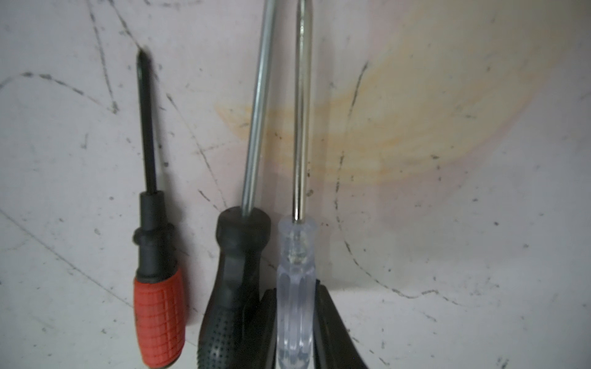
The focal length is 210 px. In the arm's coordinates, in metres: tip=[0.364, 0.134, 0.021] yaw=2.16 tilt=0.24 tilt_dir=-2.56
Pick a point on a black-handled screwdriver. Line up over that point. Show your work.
Black-handled screwdriver: pixel (232, 274)
Spot straight below the gripper: (293, 299)
Offset right in the picture ≈ -0.023 m
Offset up in the picture ≈ 0.021 m
Picture right, in the arm's axes = (cos(yaw), sin(yaw)) = (cos(2.16), sin(2.16)) = (-0.556, 0.831)
Picture up, in the arm's axes = (-sin(yaw), cos(yaw)) = (-0.831, -0.556)
Move = offset right × picture right + offset up × picture up = -0.023 × (-0.556, 0.831) + 0.021 × (-0.831, -0.556) = (-0.005, -0.031) m
Target = tip + move = (0.364, 0.134) + (-0.005, -0.031) = (0.359, 0.103) m
Distance to move = √((-0.005)² + (-0.031)²) = 0.031 m
Lined up before the move (within 0.02 m)? 0.031 ≥ 0.02, so no
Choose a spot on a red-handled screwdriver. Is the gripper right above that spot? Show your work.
Red-handled screwdriver: pixel (159, 316)
Spot straight below the gripper: (293, 299)
Offset right in the picture ≈ -0.056 m
Offset up in the picture ≈ 0.001 m
Picture right, in the arm's axes = (cos(yaw), sin(yaw)) = (cos(2.16), sin(2.16)) = (-0.556, 0.831)
Picture up, in the arm's axes = (-sin(yaw), cos(yaw)) = (-0.831, -0.556)
Move = offset right × picture right + offset up × picture up = -0.056 × (-0.556, 0.831) + 0.001 × (-0.831, -0.556) = (0.030, -0.047) m
Target = tip + move = (0.364, 0.134) + (0.030, -0.047) = (0.394, 0.087) m
Distance to move = √(0.030² + (-0.047)²) = 0.056 m
Lined up (within 0.02 m)? 0.056 ≥ 0.02, so no
